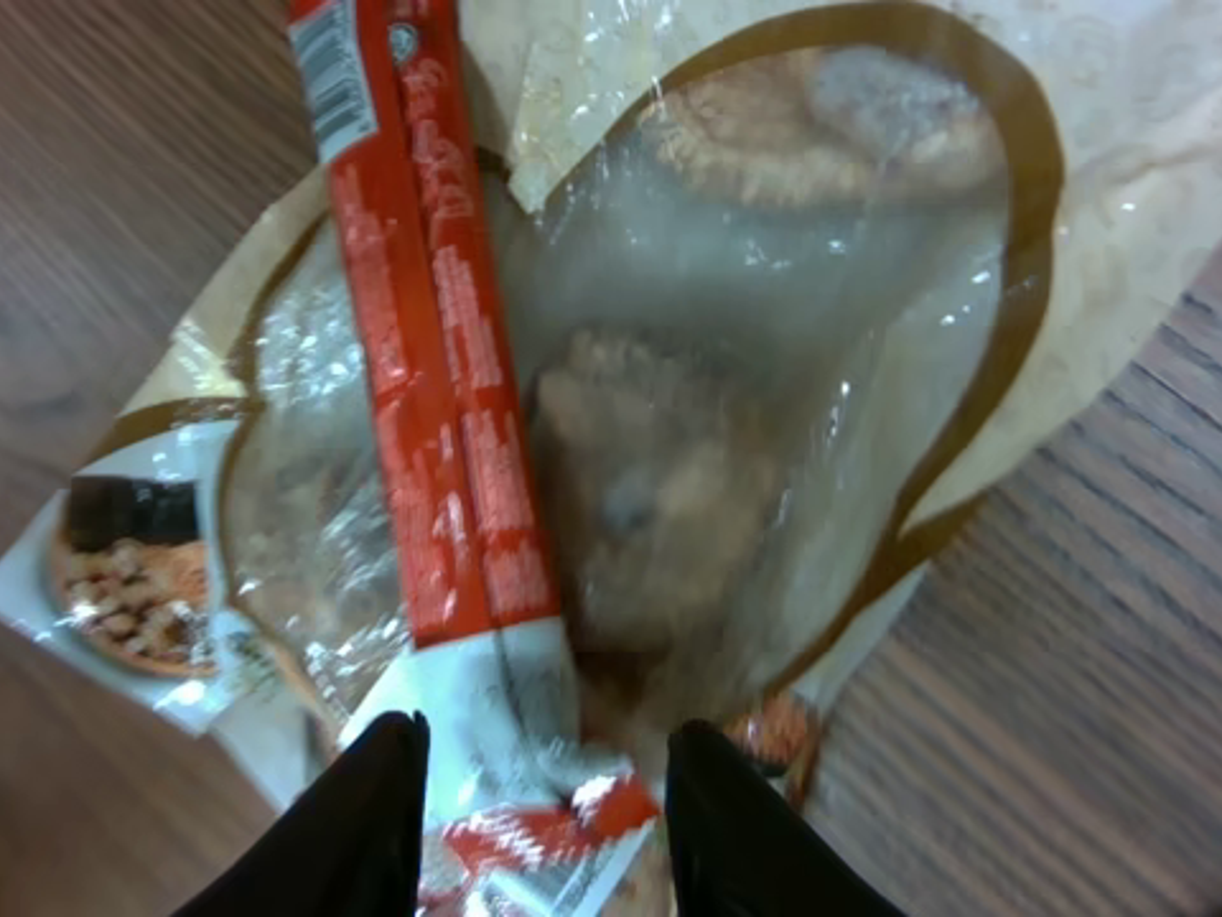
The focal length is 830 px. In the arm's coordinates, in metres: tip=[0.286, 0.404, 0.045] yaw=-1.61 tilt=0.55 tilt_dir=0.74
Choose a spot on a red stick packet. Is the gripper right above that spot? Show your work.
Red stick packet: pixel (436, 383)
Spot straight below the gripper: (628, 687)
Offset right in the image: about -0.028 m
Offset up in the image: about 0.044 m
Image right, in the arm's axes = (cos(yaw), sin(yaw)) = (cos(-1.61), sin(-1.61)) = (-0.039, -0.999)
Image up, in the arm's axes = (-sin(yaw), cos(yaw)) = (0.999, -0.039)
Move = offset right * image right + offset up * image up = -0.028 * (-0.039, -0.999) + 0.044 * (0.999, -0.039) = (0.045, 0.026) m
Target = tip + move = (0.286, 0.404) + (0.045, 0.026) = (0.331, 0.430) m
Length of the move = sqrt(0.045^2 + 0.026^2) = 0.052 m
Lined up (within 0.02 m)? 0.052 >= 0.02, so no
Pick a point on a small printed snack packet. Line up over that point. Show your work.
Small printed snack packet: pixel (131, 574)
Spot straight below the gripper: (628, 687)
Offset right in the image: about -0.094 m
Offset up in the image: about 0.009 m
Image right, in the arm's axes = (cos(yaw), sin(yaw)) = (cos(-1.61), sin(-1.61)) = (-0.039, -0.999)
Image up, in the arm's axes = (-sin(yaw), cos(yaw)) = (0.999, -0.039)
Move = offset right * image right + offset up * image up = -0.094 * (-0.039, -0.999) + 0.009 * (0.999, -0.039) = (0.013, 0.094) m
Target = tip + move = (0.286, 0.404) + (0.013, 0.094) = (0.299, 0.498) m
Length of the move = sqrt(0.013^2 + 0.094^2) = 0.095 m
Lined up to begin with (within 0.02 m)? 0.095 >= 0.02, so no
